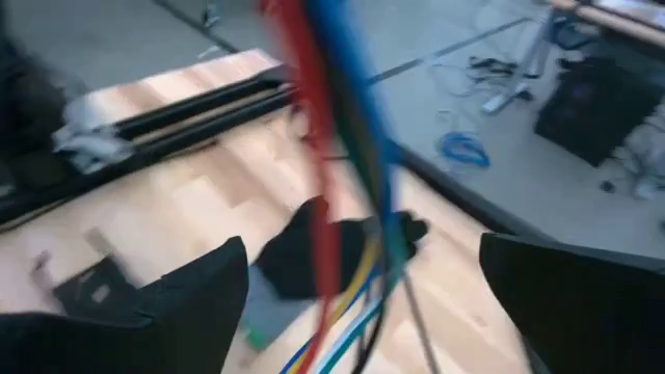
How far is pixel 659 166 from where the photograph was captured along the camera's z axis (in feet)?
6.648

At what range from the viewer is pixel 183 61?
2.168 meters

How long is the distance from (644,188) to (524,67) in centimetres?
109.6

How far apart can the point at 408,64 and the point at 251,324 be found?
2.657 metres

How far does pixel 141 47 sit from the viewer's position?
2.199 m

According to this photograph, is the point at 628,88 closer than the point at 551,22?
Yes

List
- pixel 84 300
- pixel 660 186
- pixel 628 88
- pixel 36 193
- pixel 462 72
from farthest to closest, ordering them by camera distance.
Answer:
1. pixel 462 72
2. pixel 660 186
3. pixel 628 88
4. pixel 36 193
5. pixel 84 300

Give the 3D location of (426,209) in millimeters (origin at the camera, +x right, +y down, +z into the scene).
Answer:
(123, 27, 442)

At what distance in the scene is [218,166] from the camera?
43.6 cm

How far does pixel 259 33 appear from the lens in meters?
2.588

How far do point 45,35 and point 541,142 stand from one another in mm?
3238

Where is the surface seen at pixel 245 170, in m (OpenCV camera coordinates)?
(-0.115, -0.024, 0.439)

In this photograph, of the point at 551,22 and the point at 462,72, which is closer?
the point at 551,22

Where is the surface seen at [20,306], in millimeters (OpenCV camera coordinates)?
(-270, 102, 287)

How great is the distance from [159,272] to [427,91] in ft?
7.661

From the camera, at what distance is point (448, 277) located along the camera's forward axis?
0.375 metres

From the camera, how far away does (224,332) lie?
83 millimetres

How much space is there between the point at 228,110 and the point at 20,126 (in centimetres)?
23.7

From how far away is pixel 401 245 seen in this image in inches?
14.76

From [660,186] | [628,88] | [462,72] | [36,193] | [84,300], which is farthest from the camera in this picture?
[462,72]

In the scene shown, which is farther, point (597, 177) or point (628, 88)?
point (597, 177)

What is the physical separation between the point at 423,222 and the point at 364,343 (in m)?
0.152

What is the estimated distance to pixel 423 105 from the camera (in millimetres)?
2236
